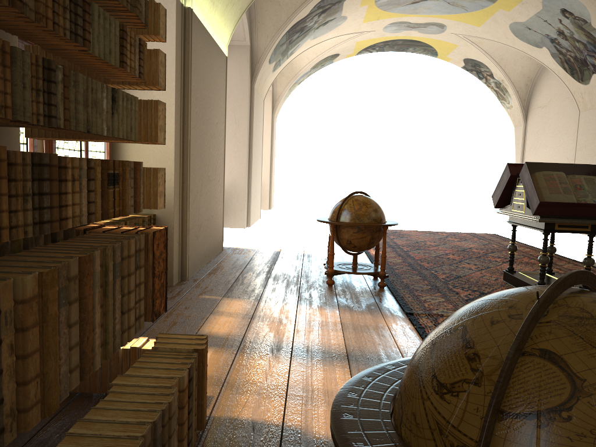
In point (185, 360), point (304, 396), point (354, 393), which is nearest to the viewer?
point (354, 393)

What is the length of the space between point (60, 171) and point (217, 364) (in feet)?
9.31

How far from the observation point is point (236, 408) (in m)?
3.67

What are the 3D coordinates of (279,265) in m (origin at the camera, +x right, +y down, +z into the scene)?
(-0.34, 0.58, 9.39)

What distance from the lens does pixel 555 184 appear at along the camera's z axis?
23.4 feet

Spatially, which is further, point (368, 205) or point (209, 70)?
point (209, 70)

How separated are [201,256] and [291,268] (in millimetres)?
1588

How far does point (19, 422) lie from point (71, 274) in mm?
610

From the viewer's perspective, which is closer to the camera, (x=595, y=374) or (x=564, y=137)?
(x=595, y=374)

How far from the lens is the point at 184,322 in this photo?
5.70 meters

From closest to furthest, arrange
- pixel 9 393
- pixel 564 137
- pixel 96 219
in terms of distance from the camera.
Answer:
pixel 9 393 < pixel 96 219 < pixel 564 137

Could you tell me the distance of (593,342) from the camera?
1.19 m

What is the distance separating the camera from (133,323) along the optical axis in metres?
2.94

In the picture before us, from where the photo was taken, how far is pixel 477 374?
1.25 meters

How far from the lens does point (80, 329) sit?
2.33 metres

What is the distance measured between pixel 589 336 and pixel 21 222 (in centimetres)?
177

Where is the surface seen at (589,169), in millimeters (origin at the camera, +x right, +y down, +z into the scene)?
(4153, -913, 7342)

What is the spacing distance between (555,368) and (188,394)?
7.21 feet

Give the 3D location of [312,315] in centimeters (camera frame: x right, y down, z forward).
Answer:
(17, 98, 617)

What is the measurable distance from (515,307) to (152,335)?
443cm

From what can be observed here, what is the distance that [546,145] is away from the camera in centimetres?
2064

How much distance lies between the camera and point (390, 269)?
9.33 metres

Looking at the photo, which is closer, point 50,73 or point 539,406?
point 539,406
